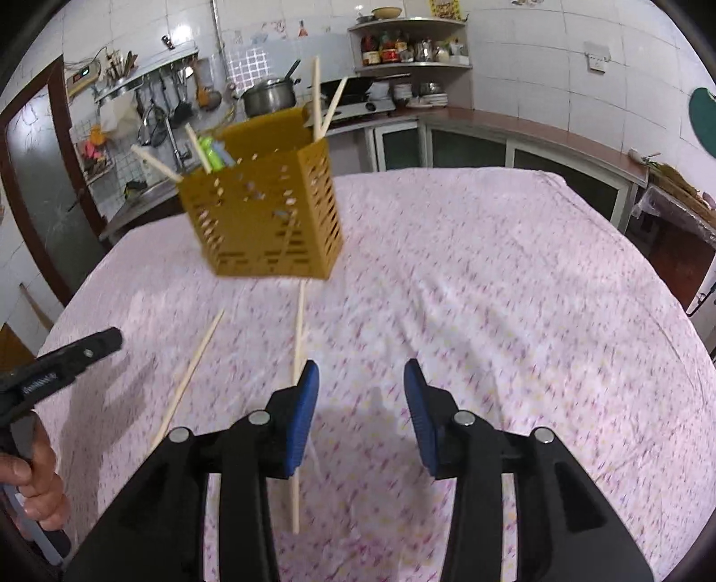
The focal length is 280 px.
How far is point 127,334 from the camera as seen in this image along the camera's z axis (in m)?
0.253

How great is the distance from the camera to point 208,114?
3.532ft

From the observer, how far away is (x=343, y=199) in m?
0.421

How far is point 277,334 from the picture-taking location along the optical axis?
0.762 feet

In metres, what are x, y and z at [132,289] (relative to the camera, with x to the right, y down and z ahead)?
(-0.355, -0.008, 0.323)

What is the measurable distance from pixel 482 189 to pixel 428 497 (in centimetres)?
43.2

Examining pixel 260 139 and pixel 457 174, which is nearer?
pixel 260 139

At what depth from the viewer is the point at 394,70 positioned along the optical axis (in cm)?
138.6

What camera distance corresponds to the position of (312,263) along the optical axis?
0.269 meters

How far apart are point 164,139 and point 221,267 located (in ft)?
4.505

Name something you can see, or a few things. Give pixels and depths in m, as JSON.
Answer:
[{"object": "green utensil", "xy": [210, 150], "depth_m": 0.264}]

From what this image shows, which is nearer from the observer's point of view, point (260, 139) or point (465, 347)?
point (465, 347)

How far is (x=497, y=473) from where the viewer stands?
51 millimetres

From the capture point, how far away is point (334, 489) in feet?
0.441

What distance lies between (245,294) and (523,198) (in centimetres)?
42.2

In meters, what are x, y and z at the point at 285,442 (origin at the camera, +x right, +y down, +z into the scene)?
(-0.021, 0.043, 0.070)

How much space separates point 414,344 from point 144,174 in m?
1.570
